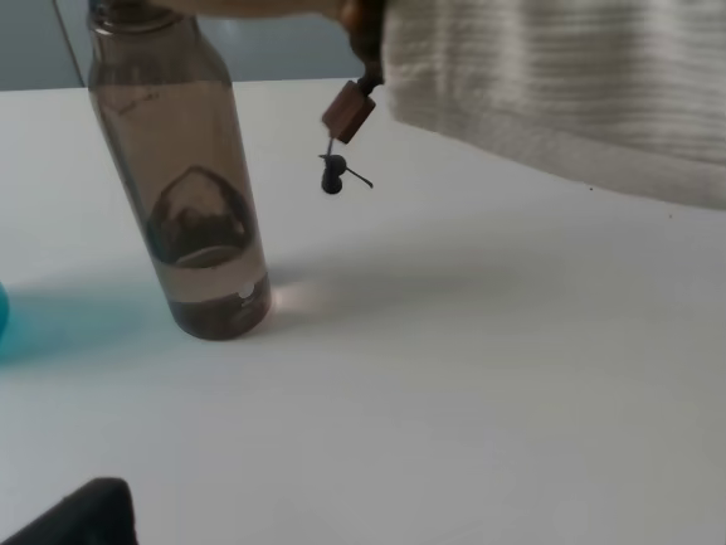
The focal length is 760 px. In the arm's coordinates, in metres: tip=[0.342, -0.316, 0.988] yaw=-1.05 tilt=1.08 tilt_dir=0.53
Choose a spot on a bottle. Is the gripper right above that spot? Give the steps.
Bottle: pixel (184, 189)
Going straight down, the gripper lands: below the picture
Error right in the picture ~ -0.110 m
Error up in the picture ~ 0.246 m
Picture right, in the arm's axes = (cos(yaw), sin(yaw)) = (cos(-1.05), sin(-1.05)) = (0.498, -0.867)
Picture up, in the arm's axes = (-sin(yaw), cos(yaw)) = (0.867, 0.498)
Move = error right * picture right + error up * picture up = -0.110 * (0.498, -0.867) + 0.246 * (0.867, 0.498) = (0.159, 0.218) m
Target = tip + move = (0.342, -0.316) + (0.159, 0.218) = (0.501, -0.098) m
Distance to move = sqrt(0.159**2 + 0.218**2) = 0.270 m
Lined up (within 0.02 m)? 0.270 >= 0.02, so no
